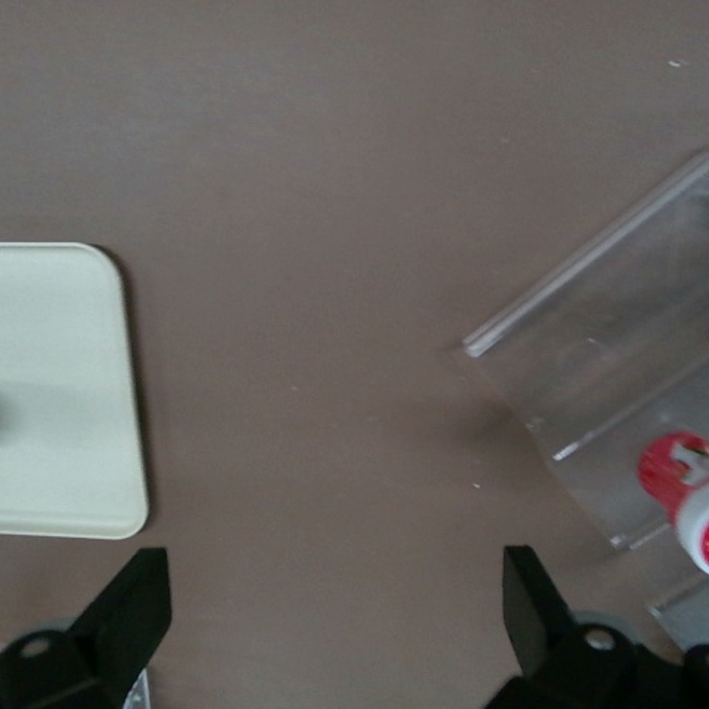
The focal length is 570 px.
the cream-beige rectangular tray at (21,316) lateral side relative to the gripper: Left.
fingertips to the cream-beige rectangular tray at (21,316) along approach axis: 326 millimetres.
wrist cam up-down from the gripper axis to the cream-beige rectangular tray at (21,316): 44 millimetres up.
